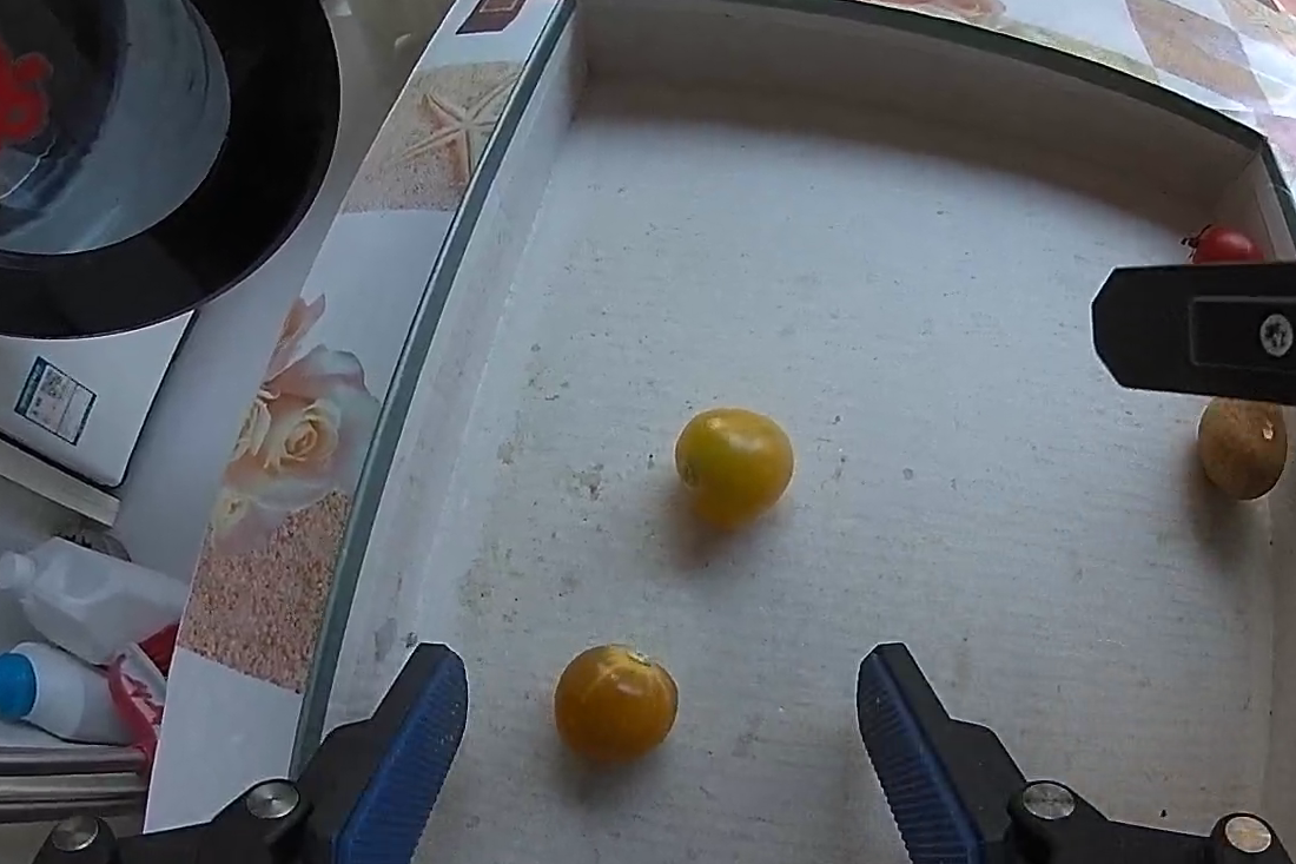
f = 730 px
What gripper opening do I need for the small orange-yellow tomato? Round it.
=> 2 centimeters
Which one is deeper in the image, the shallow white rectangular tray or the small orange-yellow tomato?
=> the shallow white rectangular tray
